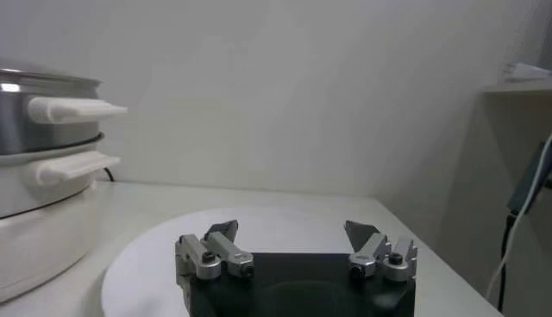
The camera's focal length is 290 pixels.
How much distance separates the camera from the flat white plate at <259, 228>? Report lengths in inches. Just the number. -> 17
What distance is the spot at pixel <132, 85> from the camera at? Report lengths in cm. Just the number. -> 61
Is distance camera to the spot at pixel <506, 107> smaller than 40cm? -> No
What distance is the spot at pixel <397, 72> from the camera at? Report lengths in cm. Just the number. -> 62
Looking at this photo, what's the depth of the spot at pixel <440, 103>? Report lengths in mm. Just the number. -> 635
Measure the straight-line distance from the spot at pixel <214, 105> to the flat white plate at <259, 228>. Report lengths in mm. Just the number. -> 309
